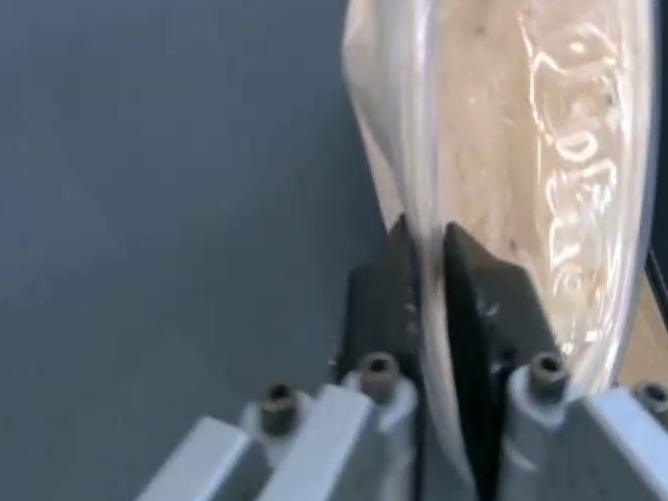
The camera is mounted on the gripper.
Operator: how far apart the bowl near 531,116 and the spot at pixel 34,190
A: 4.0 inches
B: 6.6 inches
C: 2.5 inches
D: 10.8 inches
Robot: B
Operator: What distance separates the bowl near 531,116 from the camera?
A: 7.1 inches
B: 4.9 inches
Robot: A
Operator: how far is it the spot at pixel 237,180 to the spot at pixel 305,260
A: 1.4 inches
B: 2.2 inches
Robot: A
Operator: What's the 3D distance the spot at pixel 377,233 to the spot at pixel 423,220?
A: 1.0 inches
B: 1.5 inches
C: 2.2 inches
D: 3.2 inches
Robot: D
